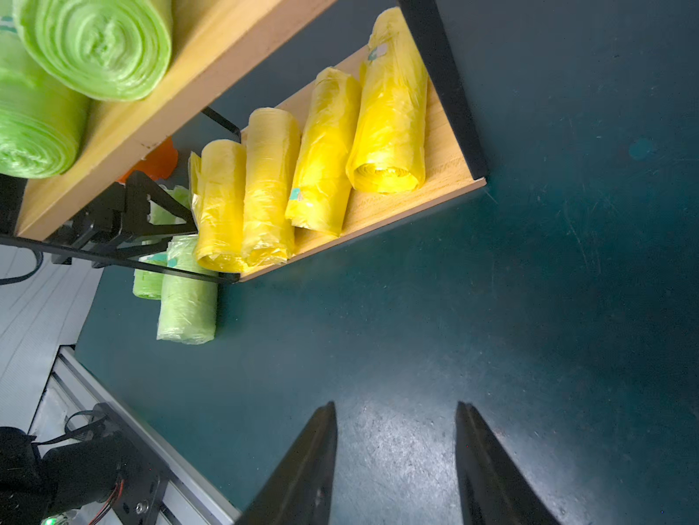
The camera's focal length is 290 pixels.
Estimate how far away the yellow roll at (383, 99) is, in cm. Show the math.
Real span ≈ 5.4 cm
Edges: (361, 99), (426, 101)
Apparent span = √((426 - 361)² + (101 - 99)²) = 65 px
Depth = focal length × real span / apparent span = 290 × 5.4 / 65 = 24.1 cm
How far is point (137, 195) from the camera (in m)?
0.269
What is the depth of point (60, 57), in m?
0.118
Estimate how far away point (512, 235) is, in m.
0.222
